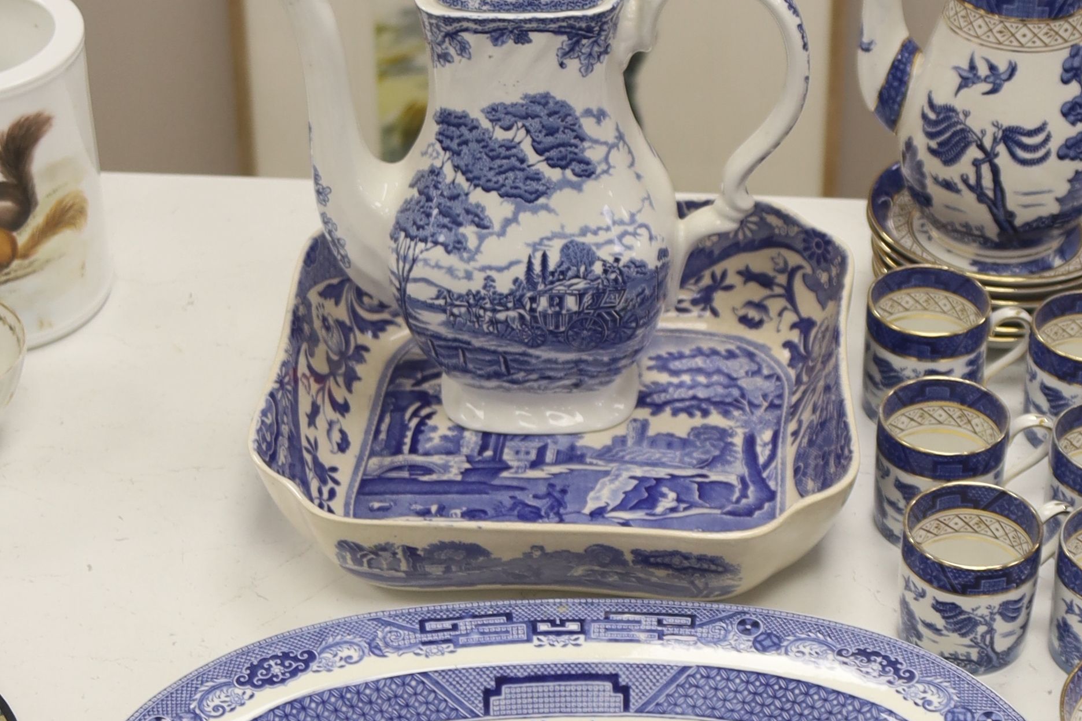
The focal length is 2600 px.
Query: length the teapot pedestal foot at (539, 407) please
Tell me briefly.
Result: I'd put the teapot pedestal foot at (539, 407) at 0.09 m.
